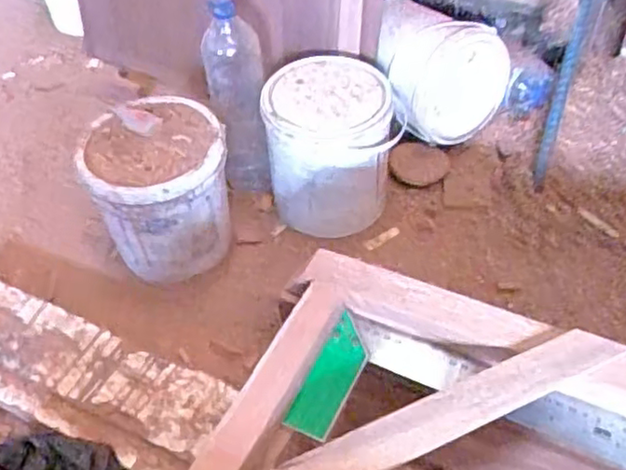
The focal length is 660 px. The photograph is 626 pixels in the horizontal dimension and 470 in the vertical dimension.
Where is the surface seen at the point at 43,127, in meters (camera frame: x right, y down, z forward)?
(-0.516, -0.206, 1.270)

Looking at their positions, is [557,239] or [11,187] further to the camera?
[11,187]

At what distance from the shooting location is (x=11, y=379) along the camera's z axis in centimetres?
81.9

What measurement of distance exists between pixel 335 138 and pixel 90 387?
445mm

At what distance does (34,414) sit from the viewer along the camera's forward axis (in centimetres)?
78.8

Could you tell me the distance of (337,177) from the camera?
93.1 cm

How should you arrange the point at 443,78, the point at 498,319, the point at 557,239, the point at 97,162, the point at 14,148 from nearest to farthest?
the point at 498,319
the point at 97,162
the point at 557,239
the point at 443,78
the point at 14,148

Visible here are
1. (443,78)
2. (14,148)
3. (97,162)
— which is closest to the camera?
(97,162)

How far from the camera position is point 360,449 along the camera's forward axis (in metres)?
0.47

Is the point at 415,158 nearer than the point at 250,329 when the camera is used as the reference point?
No

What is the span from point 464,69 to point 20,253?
75.3cm

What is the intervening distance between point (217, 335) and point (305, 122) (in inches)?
12.25

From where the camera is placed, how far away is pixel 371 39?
3.767 feet

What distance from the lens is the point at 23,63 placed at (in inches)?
56.71

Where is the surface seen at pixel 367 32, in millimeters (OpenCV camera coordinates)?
(94, -348, 1141)

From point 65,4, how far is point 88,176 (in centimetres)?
83.1

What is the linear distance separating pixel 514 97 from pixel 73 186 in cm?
77.0

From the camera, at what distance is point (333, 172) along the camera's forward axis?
924 millimetres

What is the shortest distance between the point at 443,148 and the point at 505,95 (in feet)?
0.46

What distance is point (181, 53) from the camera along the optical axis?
5.433 feet

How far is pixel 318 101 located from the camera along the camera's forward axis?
91.0 centimetres

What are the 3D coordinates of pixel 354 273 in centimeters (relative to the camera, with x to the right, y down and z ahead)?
(3.7, 3.5, 59.5)

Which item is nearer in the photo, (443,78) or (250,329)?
(250,329)
